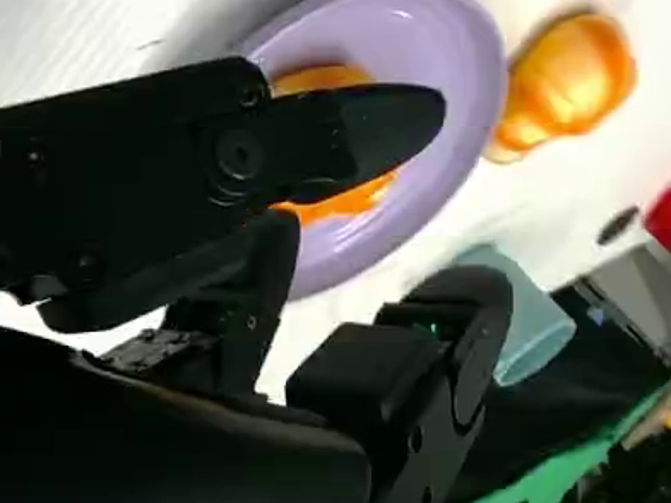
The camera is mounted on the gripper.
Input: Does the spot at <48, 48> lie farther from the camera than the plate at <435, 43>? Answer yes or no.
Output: No.
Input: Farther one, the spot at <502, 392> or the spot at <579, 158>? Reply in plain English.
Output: Out of the spot at <502, 392> and the spot at <579, 158>, the one further from the camera is the spot at <502, 392>.
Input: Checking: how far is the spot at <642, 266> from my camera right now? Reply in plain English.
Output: From where the picture was taken, the spot at <642, 266> is about 225.9 centimetres away.
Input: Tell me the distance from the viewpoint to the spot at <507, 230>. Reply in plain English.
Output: The spot at <507, 230> lies at roughly 54.8 centimetres from the camera.
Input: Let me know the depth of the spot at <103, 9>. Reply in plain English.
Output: The distance from the camera to the spot at <103, 9> is 23.5 centimetres.
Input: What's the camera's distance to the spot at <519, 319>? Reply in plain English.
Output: From the lens, the spot at <519, 319> is about 50.3 centimetres away.
